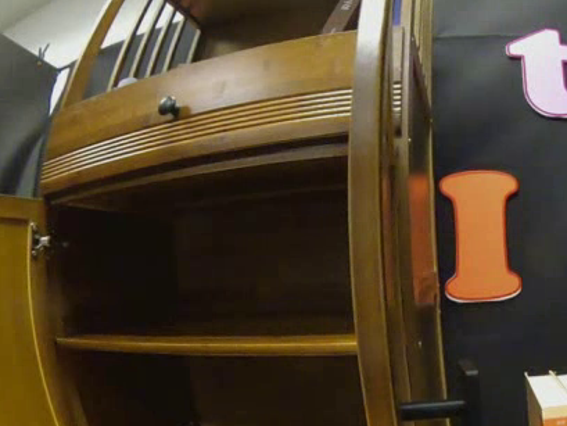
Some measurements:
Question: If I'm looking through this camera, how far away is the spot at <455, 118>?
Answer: It's 95.4 cm away.

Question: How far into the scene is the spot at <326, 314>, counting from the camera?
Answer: Maybe 75.5 cm.

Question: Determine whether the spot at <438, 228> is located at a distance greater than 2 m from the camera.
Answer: no

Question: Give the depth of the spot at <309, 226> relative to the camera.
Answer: It's about 87.2 cm away.

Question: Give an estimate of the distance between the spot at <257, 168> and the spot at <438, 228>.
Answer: Best guess: 54.7 cm.

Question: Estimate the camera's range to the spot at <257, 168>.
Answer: It's roughly 53.5 cm from the lens.

